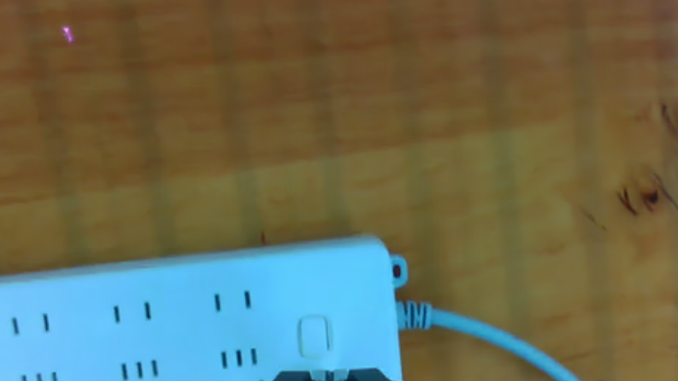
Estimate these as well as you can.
Operator: Depth estimate for the button at (x=316, y=334), please.
Robot: 28.2cm.
Operator: What's the camera's distance to the spot at (x=157, y=138)?
Robot: 29.8cm.
Operator: For the log: distance between the spot at (x=209, y=98) and the button at (x=316, y=334)?
Robot: 11.4cm.
